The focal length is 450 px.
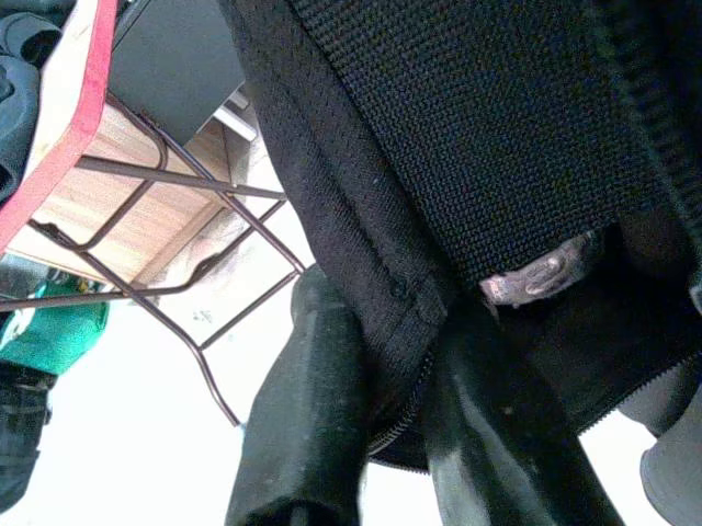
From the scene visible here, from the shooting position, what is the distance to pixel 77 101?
338 millimetres

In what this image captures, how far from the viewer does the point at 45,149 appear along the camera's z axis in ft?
1.100

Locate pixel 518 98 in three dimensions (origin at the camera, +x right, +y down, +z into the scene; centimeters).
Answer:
(2.4, -2.4, 6.4)

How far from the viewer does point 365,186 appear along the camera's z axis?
7.1 centimetres

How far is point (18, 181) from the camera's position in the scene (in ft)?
1.089

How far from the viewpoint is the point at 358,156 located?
7.1cm

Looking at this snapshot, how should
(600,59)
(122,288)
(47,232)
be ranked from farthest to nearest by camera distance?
(122,288) → (47,232) → (600,59)

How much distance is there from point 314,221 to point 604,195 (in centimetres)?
4.5

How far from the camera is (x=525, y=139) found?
0.066 m

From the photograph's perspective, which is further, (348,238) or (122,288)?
(122,288)

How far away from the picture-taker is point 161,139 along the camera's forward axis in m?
0.790

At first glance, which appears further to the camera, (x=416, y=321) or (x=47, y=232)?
(x=47, y=232)

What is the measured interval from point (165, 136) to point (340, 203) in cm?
82.3

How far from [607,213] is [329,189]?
4.3 cm

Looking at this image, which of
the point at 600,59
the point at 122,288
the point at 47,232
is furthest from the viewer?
the point at 122,288

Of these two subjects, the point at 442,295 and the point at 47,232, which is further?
the point at 47,232

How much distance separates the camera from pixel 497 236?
70mm

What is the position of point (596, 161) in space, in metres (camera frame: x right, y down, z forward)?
(0.035, -0.015, 0.064)

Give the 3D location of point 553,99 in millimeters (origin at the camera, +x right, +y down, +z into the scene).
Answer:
(28, -23, 63)

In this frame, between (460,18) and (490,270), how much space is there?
0.124 ft

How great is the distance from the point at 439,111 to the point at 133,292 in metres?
1.002

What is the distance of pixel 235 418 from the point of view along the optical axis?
1009 millimetres
